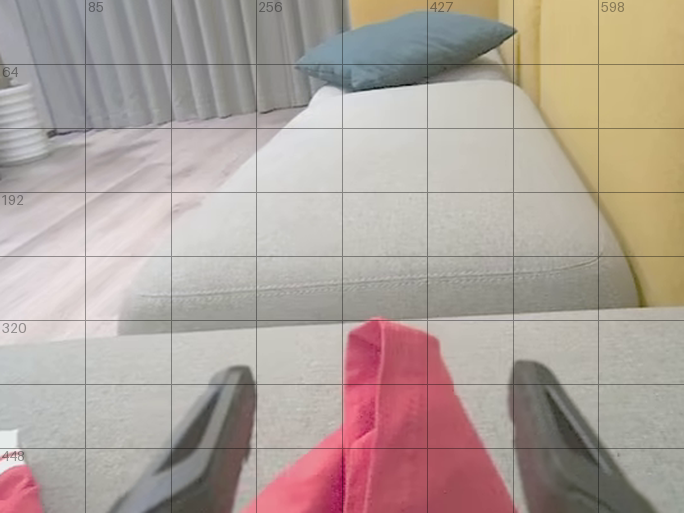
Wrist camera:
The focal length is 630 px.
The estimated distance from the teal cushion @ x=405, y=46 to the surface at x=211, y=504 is 171.4 centimeters.
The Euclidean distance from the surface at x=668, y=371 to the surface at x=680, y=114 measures 28.9 centimeters.
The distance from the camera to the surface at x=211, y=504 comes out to 8.2 centimeters.
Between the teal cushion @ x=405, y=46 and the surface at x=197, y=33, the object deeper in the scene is the surface at x=197, y=33.
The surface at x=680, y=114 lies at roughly 53.8 centimeters from the camera.
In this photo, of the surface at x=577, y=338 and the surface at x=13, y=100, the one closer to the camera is the surface at x=577, y=338.
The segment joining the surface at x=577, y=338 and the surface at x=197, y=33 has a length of 380.5 centimeters.
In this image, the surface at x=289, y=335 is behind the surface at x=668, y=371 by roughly 12.3 centimeters.
